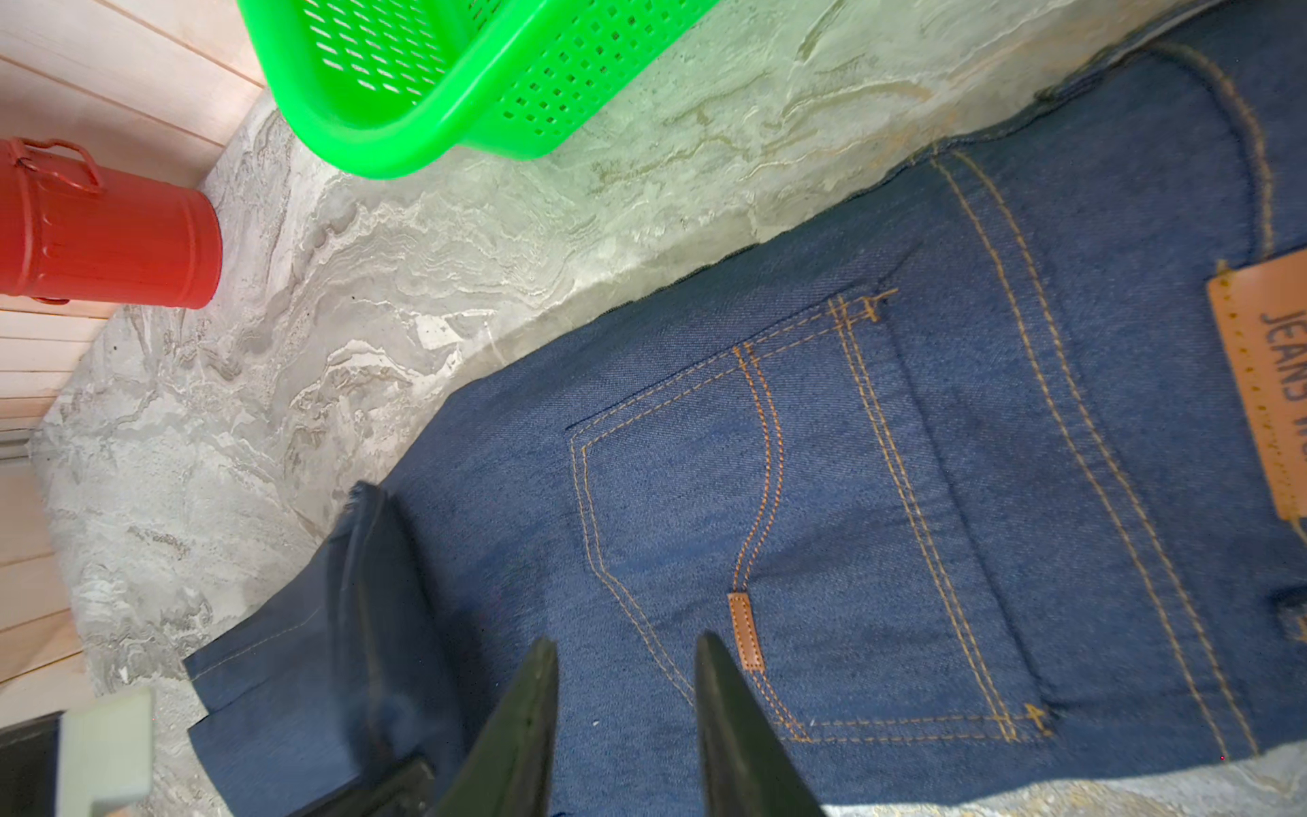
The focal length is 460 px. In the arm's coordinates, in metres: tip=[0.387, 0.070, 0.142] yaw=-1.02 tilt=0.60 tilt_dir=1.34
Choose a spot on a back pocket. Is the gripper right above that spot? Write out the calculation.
Back pocket: pixel (778, 537)
Spot straight below the gripper: (730, 513)
Gap right in the picture ≈ 0.020 m
Gap up in the picture ≈ -0.008 m
Picture right, in the arm's axes = (cos(yaw), sin(yaw)) = (cos(-1.02), sin(-1.02)) = (0.523, -0.852)
Picture up, in the arm's axes = (-sin(yaw), cos(yaw)) = (0.852, 0.523)
Move = gap right × picture right + gap up × picture up = 0.020 × (0.523, -0.852) + (-0.008) × (0.852, 0.523) = (0.004, -0.021) m
New position = tip + move = (0.387, 0.070) + (0.004, -0.021) = (0.391, 0.049) m
Distance to move = √(0.004² + (-0.021)²) = 0.021 m
Lined up (within 0.02 m)? 0.021 ≥ 0.02, so no
